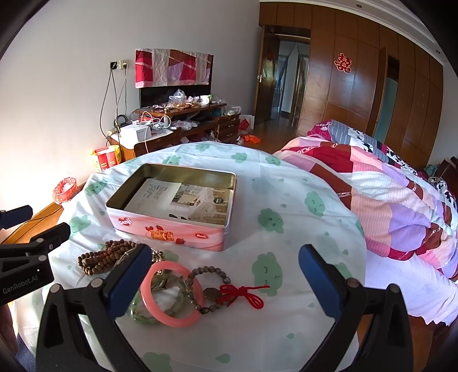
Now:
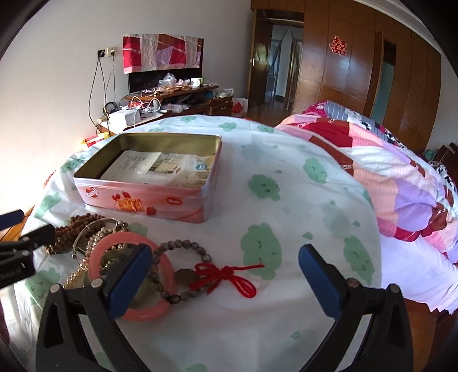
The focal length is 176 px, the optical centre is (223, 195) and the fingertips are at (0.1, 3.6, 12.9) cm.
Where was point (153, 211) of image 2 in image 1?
[182, 241]
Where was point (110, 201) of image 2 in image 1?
[142, 230]
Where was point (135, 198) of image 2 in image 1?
[167, 231]
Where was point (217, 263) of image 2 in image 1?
[235, 284]
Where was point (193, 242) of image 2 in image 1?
[216, 268]
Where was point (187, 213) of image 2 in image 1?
[211, 245]
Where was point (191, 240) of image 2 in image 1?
[214, 266]
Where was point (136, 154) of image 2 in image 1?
[157, 183]
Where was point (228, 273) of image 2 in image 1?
[243, 291]
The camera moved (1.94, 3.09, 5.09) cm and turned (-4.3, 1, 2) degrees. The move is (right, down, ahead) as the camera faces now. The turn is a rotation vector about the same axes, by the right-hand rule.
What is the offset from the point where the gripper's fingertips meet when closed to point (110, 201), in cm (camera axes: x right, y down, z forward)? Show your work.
Match in image 1: (142, 230)
Lens distortion: too large to triangulate
Estimated depth: about 18.7 cm
Right of the camera: about -14.2 cm
Down from the camera: about 0.8 cm
Offset = (right, down, depth) - fingertips = (-14.2, 0.8, 18.7) - (0.1, 3.6, 12.9) = (-14.3, -2.8, 5.8) cm
Between the fingers? no
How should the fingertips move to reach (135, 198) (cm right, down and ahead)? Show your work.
Match in image 1: (167, 231)
Lens distortion: too large to triangulate
Estimated depth: about 17.8 cm
Right of the camera: about -9.8 cm
Down from the camera: about 0.4 cm
Offset = (right, down, depth) - fingertips = (-9.8, 0.4, 17.8) - (0.1, 3.6, 12.9) = (-9.9, -3.2, 4.9) cm
Between the fingers? no
